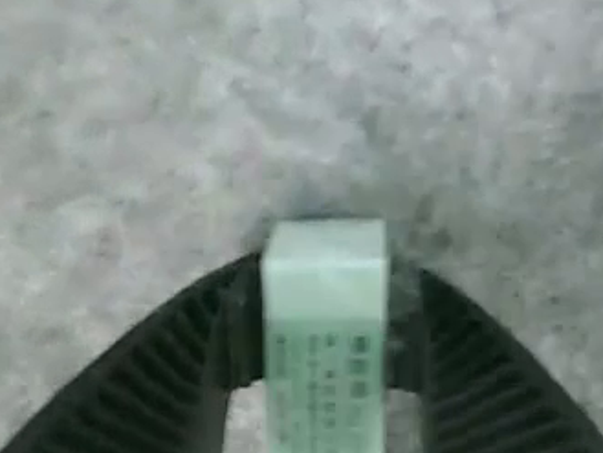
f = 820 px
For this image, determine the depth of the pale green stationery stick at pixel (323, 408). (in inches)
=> 4.6 inches
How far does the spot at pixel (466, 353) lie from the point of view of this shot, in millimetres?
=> 107 millimetres
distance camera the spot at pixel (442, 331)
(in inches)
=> 4.4 inches
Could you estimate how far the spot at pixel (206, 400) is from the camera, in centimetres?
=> 10.3 centimetres
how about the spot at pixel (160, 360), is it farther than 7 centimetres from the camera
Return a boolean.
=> true
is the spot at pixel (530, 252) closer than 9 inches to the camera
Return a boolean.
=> true
